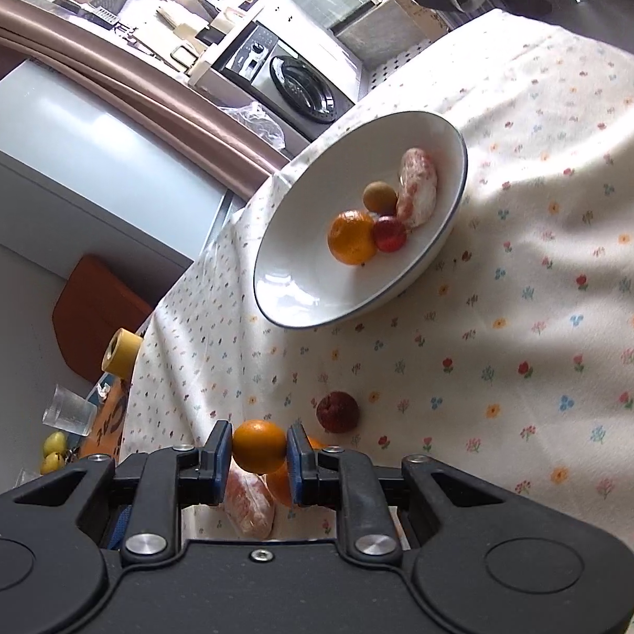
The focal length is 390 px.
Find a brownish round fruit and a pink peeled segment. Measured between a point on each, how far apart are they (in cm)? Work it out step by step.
Brownish round fruit: at (339, 414), depth ≈ 22.7 cm
Pink peeled segment: at (418, 172), depth ≈ 23.8 cm
Difference in the image plane ≈ 17.1 cm
Depth difference = 23.8 - 22.7 = 1.1 cm
Straight-line distance = sqrt(difference in the image plane^2 + depth difference^2) = sqrt(17.1^2 + 1.1^2) = 17.1 cm
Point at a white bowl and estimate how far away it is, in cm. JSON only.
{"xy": [301, 288], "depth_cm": 31.7}
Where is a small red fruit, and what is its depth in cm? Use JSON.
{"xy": [388, 232], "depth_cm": 24.8}
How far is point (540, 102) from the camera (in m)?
0.195
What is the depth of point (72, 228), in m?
1.046
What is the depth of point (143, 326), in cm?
71.8
